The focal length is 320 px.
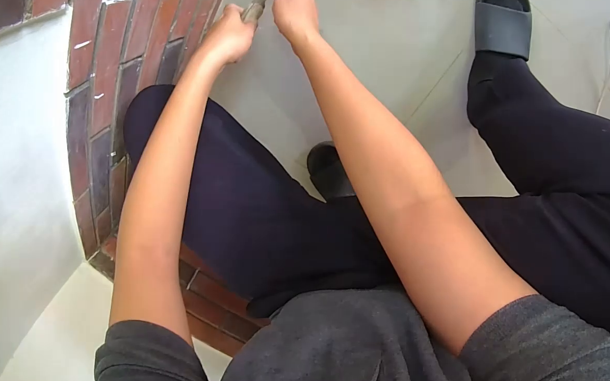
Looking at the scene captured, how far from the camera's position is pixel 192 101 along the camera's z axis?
0.360 meters

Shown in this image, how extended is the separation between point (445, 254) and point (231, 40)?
0.350 metres

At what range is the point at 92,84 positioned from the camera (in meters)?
0.388

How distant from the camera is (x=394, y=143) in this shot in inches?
12.37

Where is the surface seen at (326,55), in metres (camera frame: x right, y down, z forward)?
(0.025, -0.166, 0.370)

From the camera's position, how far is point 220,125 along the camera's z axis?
45.6cm

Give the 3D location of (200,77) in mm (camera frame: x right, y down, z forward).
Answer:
(-130, -133, 359)

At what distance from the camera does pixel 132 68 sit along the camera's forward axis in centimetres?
46.8

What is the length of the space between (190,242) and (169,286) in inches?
5.31

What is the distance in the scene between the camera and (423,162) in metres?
0.300

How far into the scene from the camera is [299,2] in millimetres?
407

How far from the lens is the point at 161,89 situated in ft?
1.549

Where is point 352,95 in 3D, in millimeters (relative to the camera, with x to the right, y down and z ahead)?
(52, -105, 342)

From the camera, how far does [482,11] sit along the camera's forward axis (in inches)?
16.88
